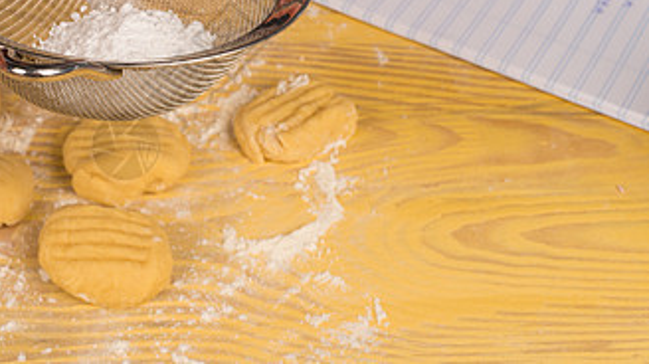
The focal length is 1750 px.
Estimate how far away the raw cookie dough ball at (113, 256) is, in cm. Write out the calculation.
Edges: (37, 256), (173, 256)
Real size: about 5.1 cm
Size in the image = 173 - 37 = 136 px
Distance from the camera = focal length * real size / size in the image = 1750 * 5.1 / 136 = 65.6 cm
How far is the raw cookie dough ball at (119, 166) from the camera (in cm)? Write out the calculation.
Edges: (63, 165), (191, 157)
Real size: about 5.2 cm
Size in the image = sqrt((191 - 63)^2 + (165 - 157)^2) = 128 px
Distance from the camera = focal length * real size / size in the image = 1750 * 5.2 / 128 = 71.1 cm
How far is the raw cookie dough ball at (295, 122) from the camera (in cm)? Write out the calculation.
Edges: (230, 123), (357, 123)
Real size: about 5.2 cm
Size in the image = 357 - 230 = 127 px
Distance from the camera = focal length * real size / size in the image = 1750 * 5.2 / 127 = 71.7 cm
